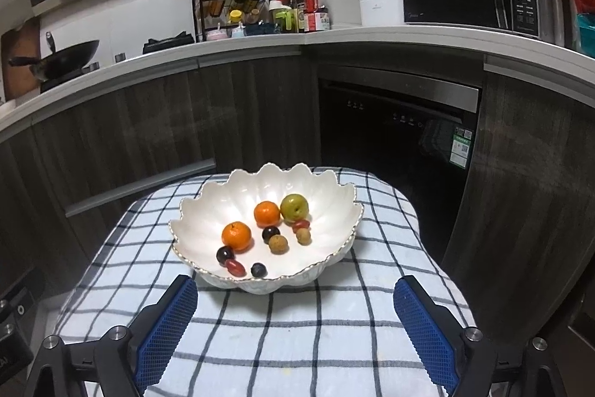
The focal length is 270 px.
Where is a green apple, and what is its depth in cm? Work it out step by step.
Pixel: (295, 205)
Edge pixels: (280, 211), (307, 202)
Size in the image = sqrt((307 - 280)^2 + (211 - 202)^2) = 28 px
Physical size: about 4.5 cm
Depth = focal length * physical size / size in the image = 270 * 4.5 / 28 = 43.4 cm
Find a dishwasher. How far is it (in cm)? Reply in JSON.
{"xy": [405, 129], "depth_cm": 60.9}
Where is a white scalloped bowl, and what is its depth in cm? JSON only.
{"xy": [335, 209], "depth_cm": 42.7}
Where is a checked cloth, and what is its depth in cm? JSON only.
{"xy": [314, 372], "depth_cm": 22.9}
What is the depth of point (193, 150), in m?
0.824
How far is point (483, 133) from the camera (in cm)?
41.9
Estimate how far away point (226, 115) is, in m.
0.823
